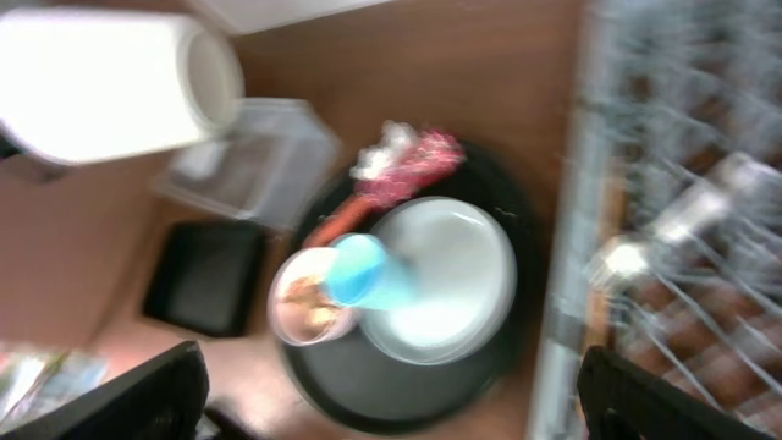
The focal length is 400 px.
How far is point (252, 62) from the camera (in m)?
0.912
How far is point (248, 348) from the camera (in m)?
0.583
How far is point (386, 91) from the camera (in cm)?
62.5
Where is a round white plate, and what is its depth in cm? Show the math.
Location: (441, 232)
Edge pixels: (431, 364), (451, 199)
Size in pixels = √((451 − 431)² + (364 − 199)²) = 166 px
Actual size ≈ 18.8 cm
Distance from the camera = focal length × actual size / size in pixels = 400 × 18.8 / 166 = 45.3 cm
